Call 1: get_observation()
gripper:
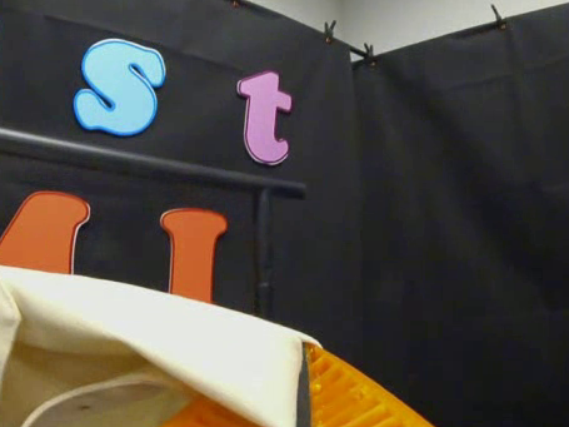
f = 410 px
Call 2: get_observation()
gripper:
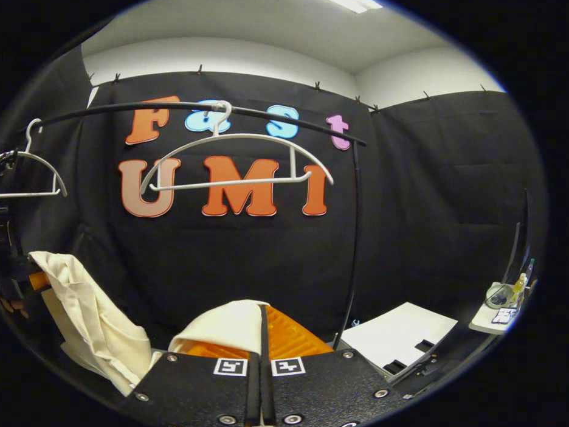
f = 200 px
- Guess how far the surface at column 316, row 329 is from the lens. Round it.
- 1.08 m, roughly.
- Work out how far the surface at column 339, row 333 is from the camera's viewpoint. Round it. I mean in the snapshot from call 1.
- I'd say 1.21 m.
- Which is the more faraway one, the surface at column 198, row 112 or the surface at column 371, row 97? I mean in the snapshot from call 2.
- Looks like the surface at column 371, row 97.
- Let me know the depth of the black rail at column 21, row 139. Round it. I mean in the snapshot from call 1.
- The black rail at column 21, row 139 sits about 0.22 m away.
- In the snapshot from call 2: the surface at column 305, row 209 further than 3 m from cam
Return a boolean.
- false
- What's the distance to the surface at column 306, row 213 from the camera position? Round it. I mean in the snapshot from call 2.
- It's roughly 1.07 m from the lens.
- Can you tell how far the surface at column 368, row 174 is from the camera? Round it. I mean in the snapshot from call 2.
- I'd estimate 1.35 m.
